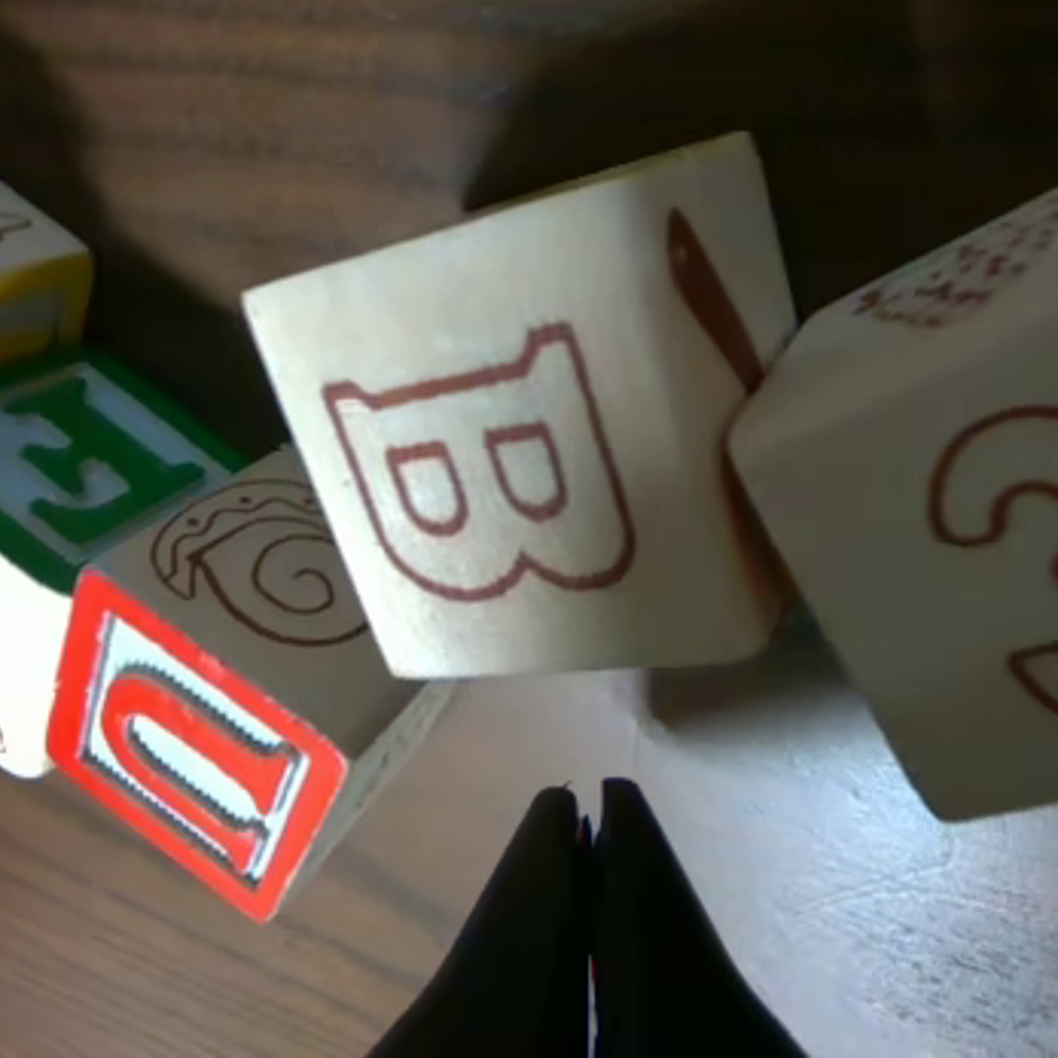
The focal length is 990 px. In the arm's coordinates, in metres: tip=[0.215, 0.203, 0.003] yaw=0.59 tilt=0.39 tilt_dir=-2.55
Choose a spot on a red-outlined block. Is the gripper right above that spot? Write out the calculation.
Red-outlined block: pixel (199, 739)
Going straight down, the gripper lands at: (628, 763)
Offset right in the image: about -0.029 m
Offset up in the image: about 0.017 m
Image right, in the arm's axes = (cos(yaw), sin(yaw)) = (cos(0.59), sin(0.59)) = (0.831, 0.556)
Image up, in the arm's axes = (-sin(yaw), cos(yaw)) = (-0.556, 0.831)
Move = offset right * image right + offset up * image up = -0.029 * (0.831, 0.556) + 0.017 * (-0.556, 0.831) = (-0.034, -0.002) m
Target = tip + move = (0.215, 0.203) + (-0.034, -0.002) = (0.181, 0.201) m
Length of the move = sqrt((-0.034)^2 + (-0.002)^2) = 0.034 m
Lined up (within 0.02 m)? 0.034 >= 0.02, so no
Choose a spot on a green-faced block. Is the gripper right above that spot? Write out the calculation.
Green-faced block: pixel (62, 464)
Going straight down, the gripper lands at: (628, 763)
Offset right in the image: about -0.054 m
Offset up in the image: about 0.034 m
Image right, in the arm's axes = (cos(yaw), sin(yaw)) = (cos(0.59), sin(0.59)) = (0.831, 0.556)
Image up, in the arm's axes = (-sin(yaw), cos(yaw)) = (-0.556, 0.831)
Move = offset right * image right + offset up * image up = -0.054 * (0.831, 0.556) + 0.034 * (-0.556, 0.831) = (-0.064, -0.002) m
Target = tip + move = (0.215, 0.203) + (-0.064, -0.002) = (0.151, 0.201) m
Length of the move = sqrt((-0.064)^2 + (-0.002)^2) = 0.064 m
Lined up (within 0.02 m)? 0.064 >= 0.02, so no
